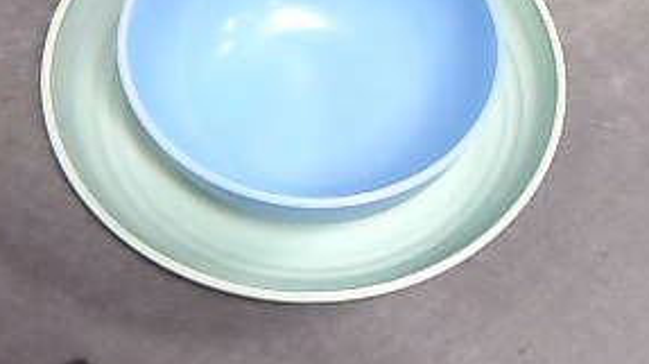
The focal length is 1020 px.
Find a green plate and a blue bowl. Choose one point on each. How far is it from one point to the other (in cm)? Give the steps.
Green plate: pixel (222, 247), depth ≈ 36.7 cm
Blue bowl: pixel (306, 39), depth ≈ 42.6 cm
Gap in the image plane ≈ 8.3 cm
Depth gap = 42.6 − 36.7 = 5.9 cm
Total distance = √(gap in the image plane² + depth gap²) = √(8.3² + 5.9²) = 10.2 cm
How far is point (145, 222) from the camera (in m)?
0.371
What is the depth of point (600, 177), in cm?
42.3
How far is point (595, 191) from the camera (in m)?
0.420
